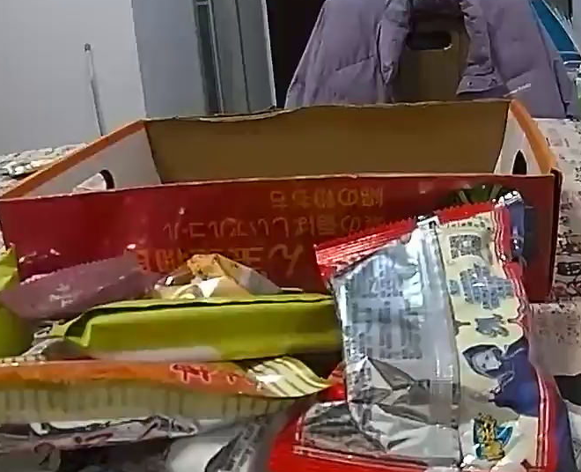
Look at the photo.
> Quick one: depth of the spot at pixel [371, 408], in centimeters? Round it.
21 cm
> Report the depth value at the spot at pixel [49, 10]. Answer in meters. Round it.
2.87 m
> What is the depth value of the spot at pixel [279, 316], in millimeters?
267 mm
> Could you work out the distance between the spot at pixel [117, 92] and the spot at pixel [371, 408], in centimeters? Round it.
298 cm
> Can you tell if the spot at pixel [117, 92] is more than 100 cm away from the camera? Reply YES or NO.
YES
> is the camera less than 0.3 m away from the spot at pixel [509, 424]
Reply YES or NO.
YES
